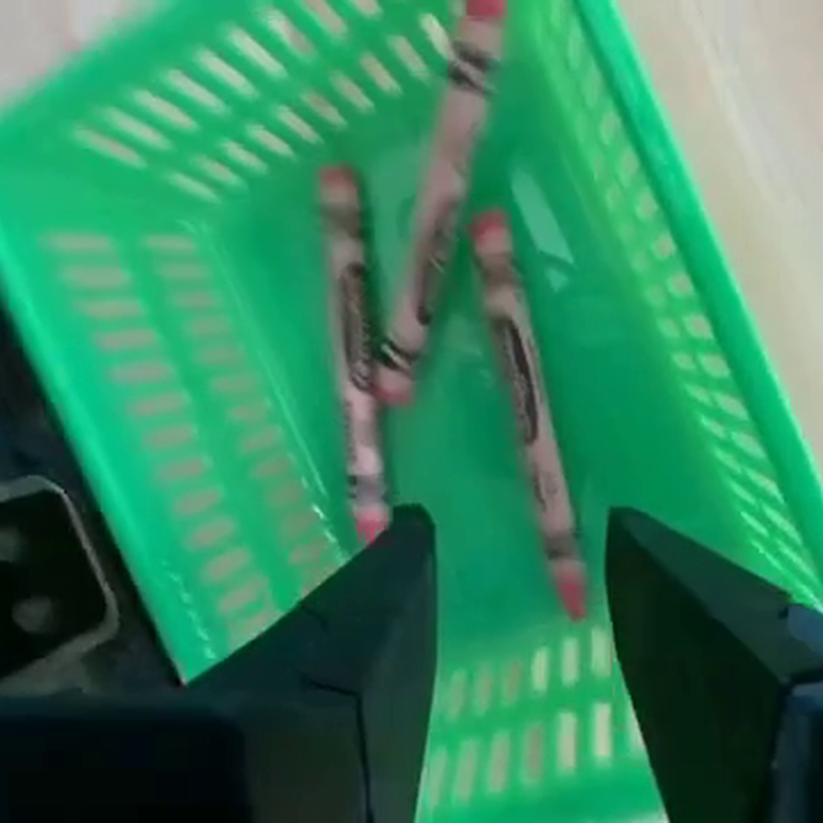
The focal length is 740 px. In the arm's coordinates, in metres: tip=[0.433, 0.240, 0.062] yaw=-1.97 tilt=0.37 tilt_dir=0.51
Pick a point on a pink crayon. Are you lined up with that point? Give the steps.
Pink crayon: at (506, 309)
Spot straight below the gripper: (586, 462)
Offset right in the image ≈ -0.015 m
Offset up in the image ≈ 0.034 m
Image right, in the arm's axes = (cos(yaw), sin(yaw)) = (cos(-1.97), sin(-1.97)) = (-0.389, -0.921)
Image up, in the arm's axes = (-sin(yaw), cos(yaw)) = (0.921, -0.389)
Move = offset right * image right + offset up * image up = -0.015 * (-0.389, -0.921) + 0.034 * (0.921, -0.389) = (0.037, 0.001) m
Target = tip + move = (0.433, 0.240) + (0.037, 0.001) = (0.470, 0.241) m
Distance to move = sqrt(0.037^2 + 0.001^2) = 0.037 m
Lined up (within 0.02 m)? 0.037 >= 0.02, so no
